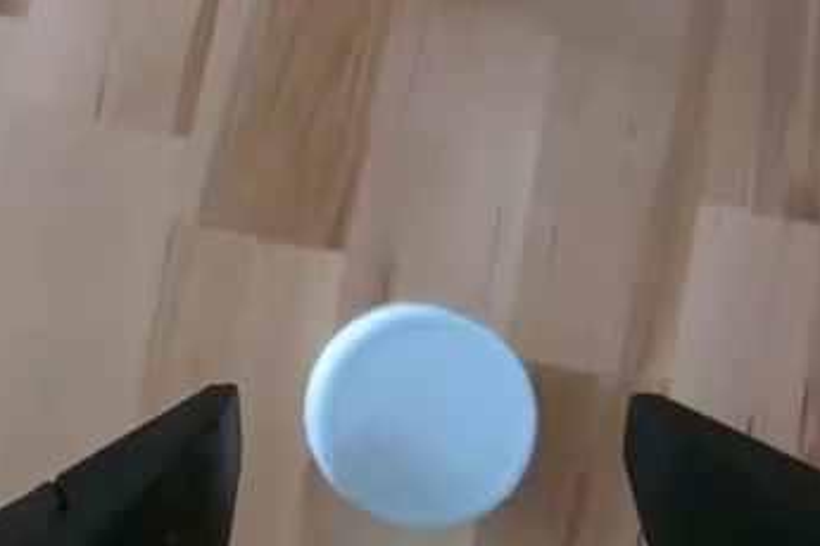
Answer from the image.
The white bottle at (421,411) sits five inches from the camera.
